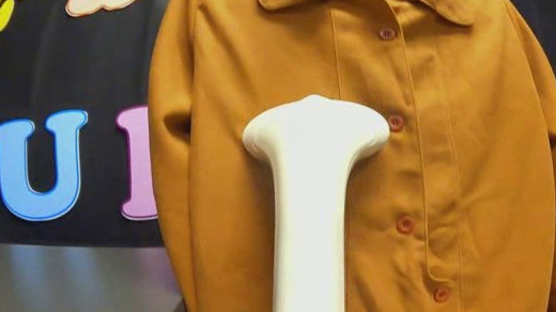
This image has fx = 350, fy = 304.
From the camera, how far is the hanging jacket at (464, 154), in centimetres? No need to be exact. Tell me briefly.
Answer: Maybe 30 centimeters.
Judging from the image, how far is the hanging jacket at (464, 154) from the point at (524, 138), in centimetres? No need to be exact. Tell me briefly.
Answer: About 9 centimeters apart.
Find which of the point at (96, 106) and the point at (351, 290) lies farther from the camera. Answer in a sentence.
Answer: The point at (96, 106) is the farther one.
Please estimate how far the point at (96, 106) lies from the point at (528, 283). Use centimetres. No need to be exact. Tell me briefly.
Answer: Best guess: 100 centimeters.
